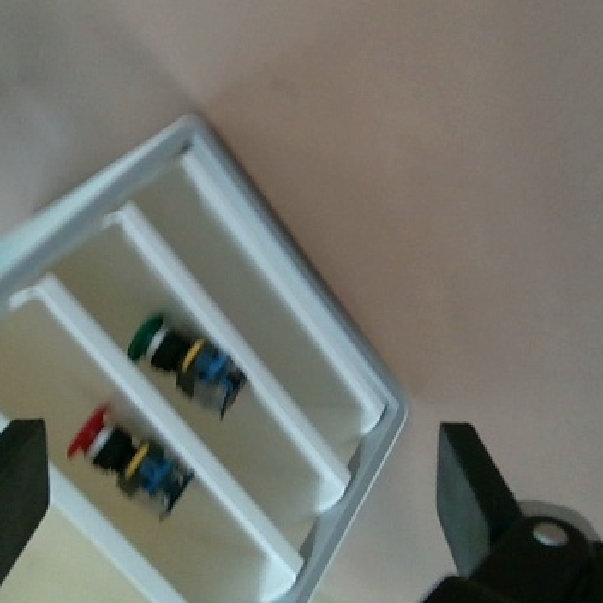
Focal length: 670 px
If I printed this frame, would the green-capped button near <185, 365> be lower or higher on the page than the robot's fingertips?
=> Higher.
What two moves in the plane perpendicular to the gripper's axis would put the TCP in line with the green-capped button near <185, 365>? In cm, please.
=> Left 5.5 centimetres, then down 6.5 centimetres.
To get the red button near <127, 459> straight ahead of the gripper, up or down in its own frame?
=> Down.
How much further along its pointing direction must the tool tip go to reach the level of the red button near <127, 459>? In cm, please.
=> About 24.2 centimetres.
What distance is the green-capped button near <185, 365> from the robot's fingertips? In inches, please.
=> About 11.0 inches.
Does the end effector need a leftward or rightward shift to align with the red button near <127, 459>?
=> Left.
